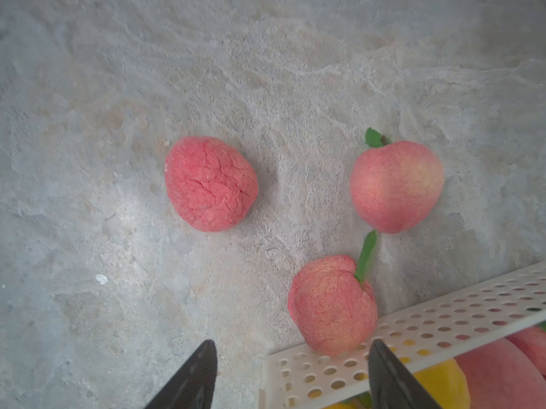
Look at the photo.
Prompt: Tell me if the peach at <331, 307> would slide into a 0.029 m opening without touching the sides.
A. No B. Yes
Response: A

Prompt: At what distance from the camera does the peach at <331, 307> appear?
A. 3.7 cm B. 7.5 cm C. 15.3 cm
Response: C

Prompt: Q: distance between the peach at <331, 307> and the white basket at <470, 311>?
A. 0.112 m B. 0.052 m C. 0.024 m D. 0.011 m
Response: A

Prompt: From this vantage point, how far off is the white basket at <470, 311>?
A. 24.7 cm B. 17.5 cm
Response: B

